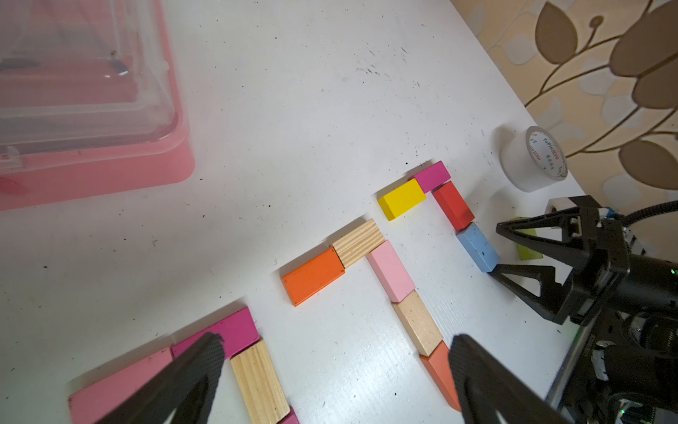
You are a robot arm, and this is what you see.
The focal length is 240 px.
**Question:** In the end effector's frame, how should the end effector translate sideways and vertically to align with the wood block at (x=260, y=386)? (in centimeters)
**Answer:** 6.4 centimetres to the left / 12.0 centimetres down

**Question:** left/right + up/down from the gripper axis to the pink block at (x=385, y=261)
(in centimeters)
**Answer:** 5.3 centimetres to the right / 7.8 centimetres down

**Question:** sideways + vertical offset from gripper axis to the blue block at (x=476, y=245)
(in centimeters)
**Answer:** 18.9 centimetres to the right / 9.5 centimetres down

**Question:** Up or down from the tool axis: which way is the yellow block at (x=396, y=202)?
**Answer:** Down

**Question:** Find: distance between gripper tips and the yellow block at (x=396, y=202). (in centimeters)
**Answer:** 22.1 centimetres

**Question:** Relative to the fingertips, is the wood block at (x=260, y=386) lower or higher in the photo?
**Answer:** Lower

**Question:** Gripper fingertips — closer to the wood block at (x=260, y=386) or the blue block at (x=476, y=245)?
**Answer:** The wood block

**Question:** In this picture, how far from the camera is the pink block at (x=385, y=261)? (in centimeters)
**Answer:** 26.5 centimetres

